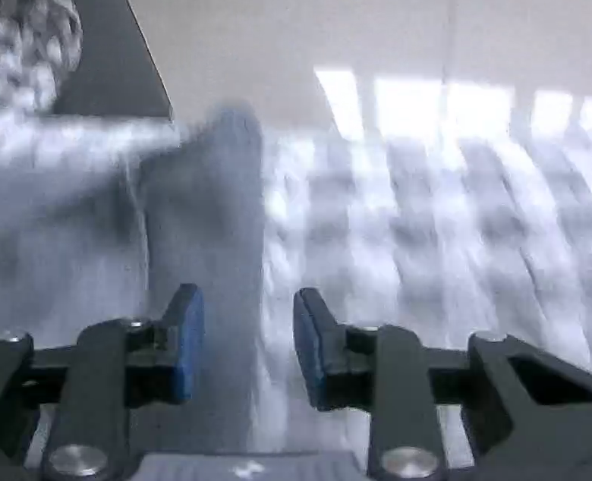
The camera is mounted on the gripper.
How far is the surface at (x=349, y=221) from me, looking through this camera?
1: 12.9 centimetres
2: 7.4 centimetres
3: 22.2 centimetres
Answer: 3
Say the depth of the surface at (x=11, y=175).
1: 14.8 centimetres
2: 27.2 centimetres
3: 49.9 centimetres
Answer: 2
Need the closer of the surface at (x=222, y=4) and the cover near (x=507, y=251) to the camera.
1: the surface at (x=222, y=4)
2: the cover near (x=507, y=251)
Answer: 2
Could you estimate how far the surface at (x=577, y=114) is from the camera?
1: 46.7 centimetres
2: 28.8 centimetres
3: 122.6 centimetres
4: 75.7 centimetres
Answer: 4
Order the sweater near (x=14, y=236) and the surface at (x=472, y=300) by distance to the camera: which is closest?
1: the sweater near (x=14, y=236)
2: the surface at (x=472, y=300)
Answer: 2
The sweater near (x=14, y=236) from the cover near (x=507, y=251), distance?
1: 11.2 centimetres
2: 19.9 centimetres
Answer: 2
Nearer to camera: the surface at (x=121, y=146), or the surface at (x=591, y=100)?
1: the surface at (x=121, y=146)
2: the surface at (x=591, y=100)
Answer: 1
